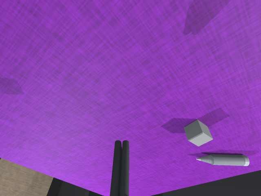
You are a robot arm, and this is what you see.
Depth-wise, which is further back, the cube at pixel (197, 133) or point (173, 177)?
point (173, 177)
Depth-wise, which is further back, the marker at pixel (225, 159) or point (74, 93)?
the marker at pixel (225, 159)
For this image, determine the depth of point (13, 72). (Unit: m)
0.170 m
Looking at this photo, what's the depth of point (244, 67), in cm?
16.1 cm
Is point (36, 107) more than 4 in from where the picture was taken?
yes
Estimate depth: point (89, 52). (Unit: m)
0.152 m
